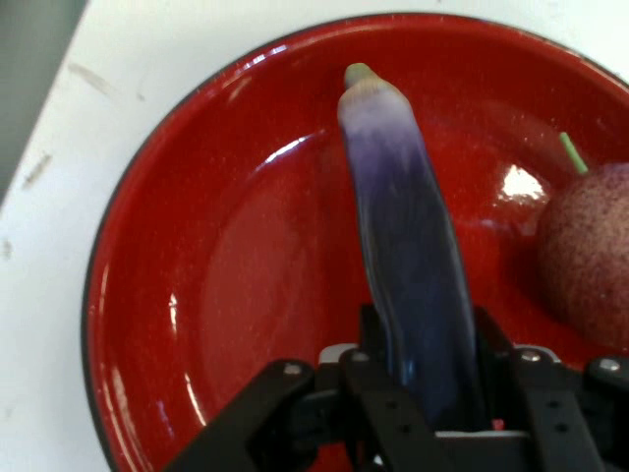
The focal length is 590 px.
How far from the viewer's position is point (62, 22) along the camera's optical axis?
328mm

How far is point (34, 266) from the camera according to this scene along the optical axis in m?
0.264

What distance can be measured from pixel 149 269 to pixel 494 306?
0.465ft

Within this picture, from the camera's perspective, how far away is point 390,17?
26.1cm

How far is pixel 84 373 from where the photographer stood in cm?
21.3

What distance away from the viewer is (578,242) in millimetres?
203

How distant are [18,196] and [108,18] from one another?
0.348ft

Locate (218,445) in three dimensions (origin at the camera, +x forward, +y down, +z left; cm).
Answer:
(10.6, 3.8, 1.7)

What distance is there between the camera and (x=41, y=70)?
320mm

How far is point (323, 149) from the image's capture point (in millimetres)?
274

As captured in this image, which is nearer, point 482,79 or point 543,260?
point 543,260

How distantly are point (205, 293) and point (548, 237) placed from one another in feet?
0.451

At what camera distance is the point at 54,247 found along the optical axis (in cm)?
26.7

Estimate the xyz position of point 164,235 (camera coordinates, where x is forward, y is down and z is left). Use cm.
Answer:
(25.1, 0.0, 6.3)

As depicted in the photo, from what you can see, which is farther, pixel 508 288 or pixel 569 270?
pixel 508 288

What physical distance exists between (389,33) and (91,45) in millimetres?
154

